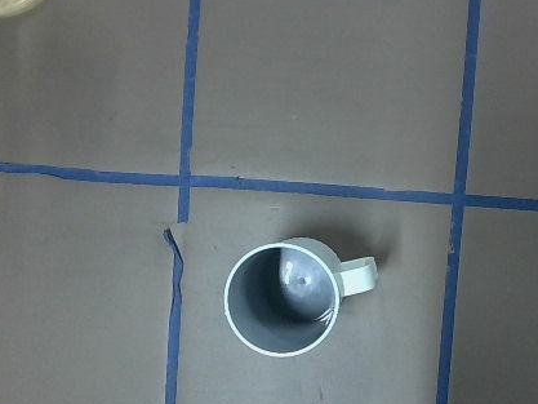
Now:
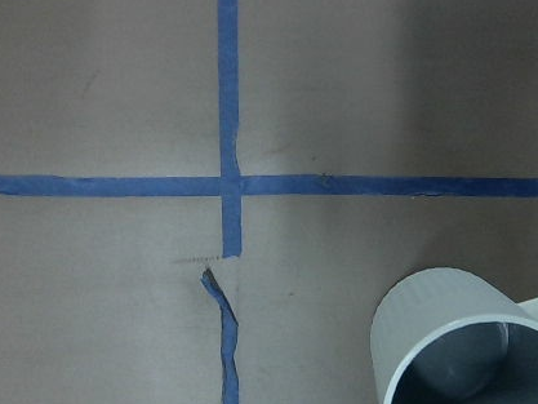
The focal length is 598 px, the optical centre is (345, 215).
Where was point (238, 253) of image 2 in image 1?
[186, 220]
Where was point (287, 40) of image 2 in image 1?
[221, 99]
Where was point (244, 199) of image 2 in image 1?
[192, 189]
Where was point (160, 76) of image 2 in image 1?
[150, 116]
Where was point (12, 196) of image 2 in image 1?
[64, 179]
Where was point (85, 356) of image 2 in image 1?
[96, 275]
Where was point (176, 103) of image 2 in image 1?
[157, 132]
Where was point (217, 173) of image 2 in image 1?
[177, 173]
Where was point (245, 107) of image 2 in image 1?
[196, 136]
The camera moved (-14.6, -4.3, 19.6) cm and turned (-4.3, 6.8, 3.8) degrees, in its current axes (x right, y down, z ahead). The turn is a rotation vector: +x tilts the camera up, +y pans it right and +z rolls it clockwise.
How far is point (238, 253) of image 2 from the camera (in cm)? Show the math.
In image 1: (186, 220)
Lens distortion: small
Without the rotation = (186, 220) rotated by (4.3, -6.8, -3.8) degrees = (106, 188)
Disparity in x = 106 - 238 = -132 px
Pixels from centre = 106 - 345 = -239 px
Depth = (focal length * move right - pixels from centre * move ahead) / disparity = (598 * (-14.6) - (-239) * 19.6) / (-132) = (-8730.8 - (-4684.4)) / (-132) = -4046.4 / (-132) = 30.7 cm
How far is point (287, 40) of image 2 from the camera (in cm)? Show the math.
In image 1: (221, 99)
Lens distortion: small
Without the rotation = (221, 99) rotated by (4.3, -6.8, -3.8) degrees = (132, 58)
Disparity in x = 132 - 287 = -155 px
Pixels from centre = 132 - 345 = -213 px
Depth = (focal length * move right - pixels from centre * move ahead) / disparity = (598 * (-14.6) - (-213) * 19.6) / (-155) = (-8730.8 - (-4174.8)) / (-155) = -4556 / (-155) = 29.4 cm
